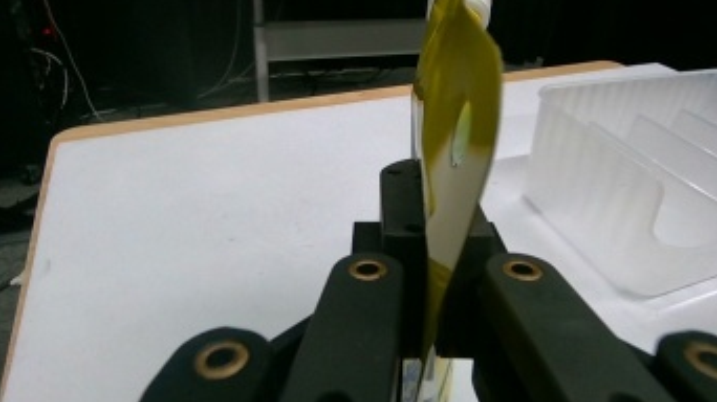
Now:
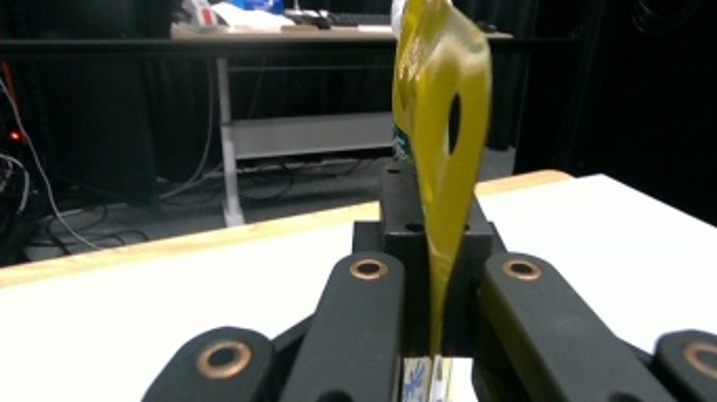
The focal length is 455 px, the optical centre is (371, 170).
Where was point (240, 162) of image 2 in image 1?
[271, 64]
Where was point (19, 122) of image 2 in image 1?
[52, 17]
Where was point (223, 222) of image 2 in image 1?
hidden
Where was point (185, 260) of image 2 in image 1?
[326, 110]
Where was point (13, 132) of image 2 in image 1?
[46, 28]
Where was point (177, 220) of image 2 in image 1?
hidden
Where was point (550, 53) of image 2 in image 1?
out of view
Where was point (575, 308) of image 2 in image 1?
on the gripper
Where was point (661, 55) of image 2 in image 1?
out of view
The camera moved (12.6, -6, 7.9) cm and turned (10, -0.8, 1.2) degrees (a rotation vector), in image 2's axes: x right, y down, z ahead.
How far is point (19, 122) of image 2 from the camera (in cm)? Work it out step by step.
Match in image 1: (52, 17)
Lens distortion: small
With the camera's turn undone = (52, 17) rotated by (-10, 0.8, -1.2) degrees = (72, 109)
Disparity in x = 72 - 19 = 53 px
Pixels from centre = 72 - 371 = -299 px
Depth = (focal length × move right - pixels from centre × move ahead) / disparity = (455 × 12.6 - (-299) × 7.9) / 53 = (5733 - (-2362.1)) / 53 = 8095.1 / 53 = 152.7 cm
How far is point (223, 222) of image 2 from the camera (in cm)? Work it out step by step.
Match in image 1: hidden, so can't triangulate
Depth ≈ 174.9 cm
